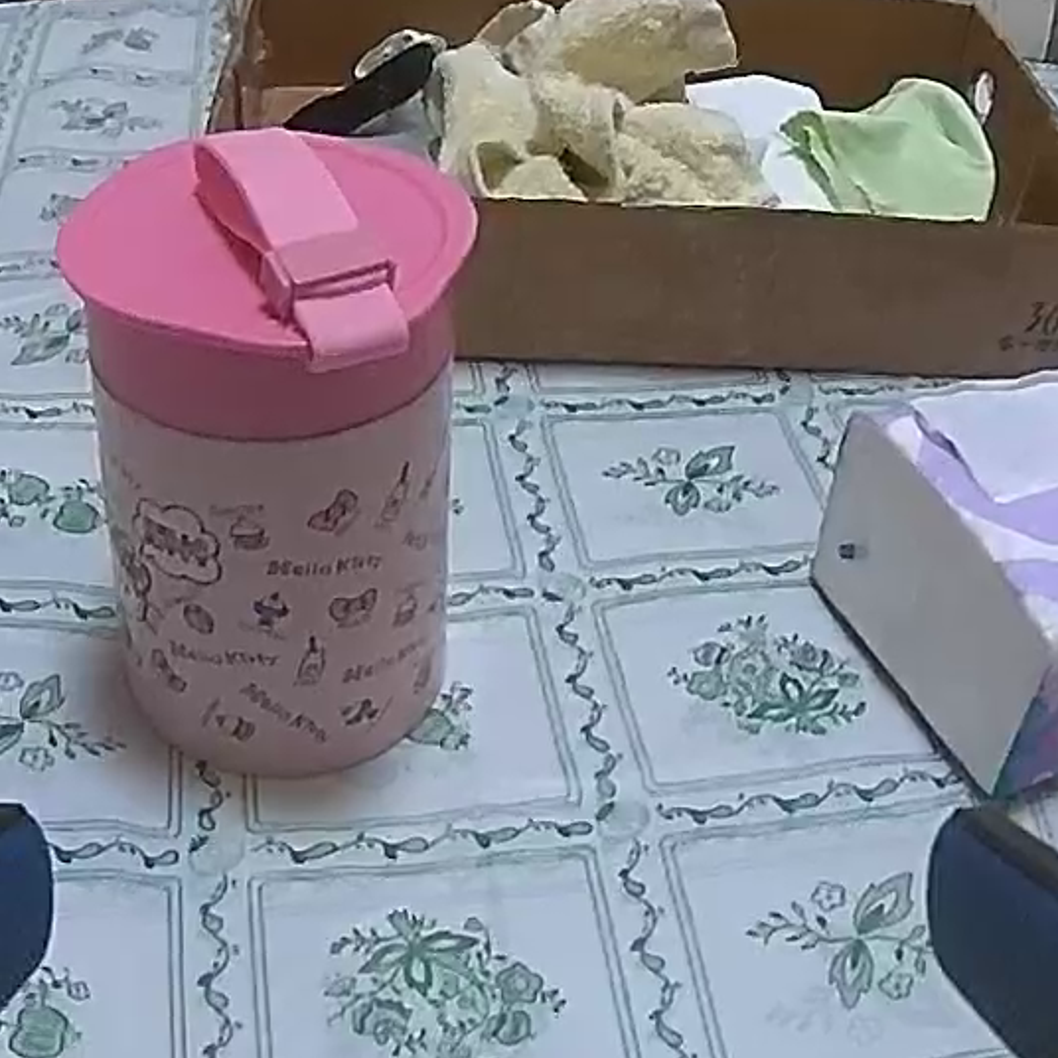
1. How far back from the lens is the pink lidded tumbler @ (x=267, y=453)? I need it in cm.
About 30.5 cm.
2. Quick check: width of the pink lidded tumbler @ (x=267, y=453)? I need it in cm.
8.0 cm wide.
